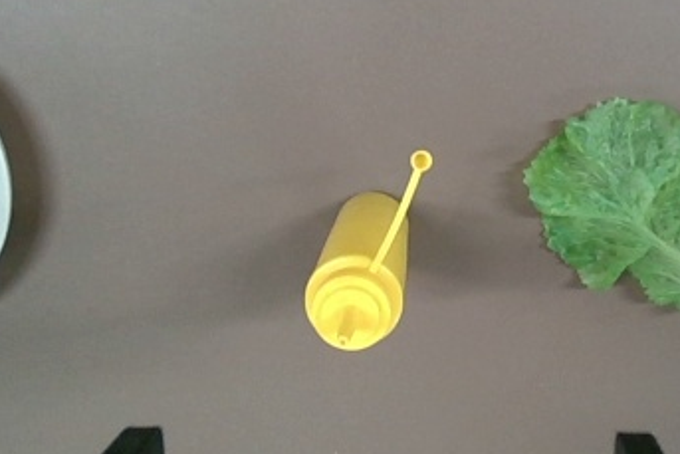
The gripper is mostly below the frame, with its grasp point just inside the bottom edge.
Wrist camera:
[request] Up-down offset from the TCP line to the green lettuce leaf at (615, 183), per the wrist camera in centimeters?
[reply] Up: 1.5 centimeters.
[request] Would the gripper still be short of the green lettuce leaf at (615, 183) after advancing 20 centimeters in the direction it points? (yes/no)
[reply] Yes.
[request] does the gripper need to shift right to line up with the green lettuce leaf at (615, 183)
(yes/no)
[reply] Yes.
